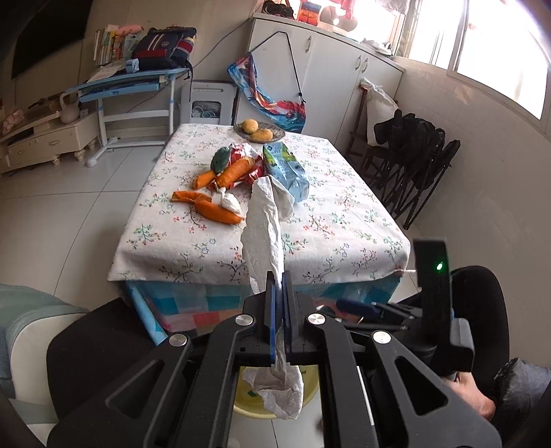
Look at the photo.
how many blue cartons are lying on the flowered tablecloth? just one
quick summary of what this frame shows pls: A black gripper holds a long white strip in front of a table with a floral cloth and some carrots and other items on it, in a bright room with a tiled floor.
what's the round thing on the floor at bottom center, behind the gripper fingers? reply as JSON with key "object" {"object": "yellow bowl or basin"}
From where this photo was taken, how far away is the spot at pixel (x=212, y=301), in millimeters? Reply in plain English. It's roughly 334 mm from the lens.
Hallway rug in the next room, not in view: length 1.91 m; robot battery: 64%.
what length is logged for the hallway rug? 1.91 m
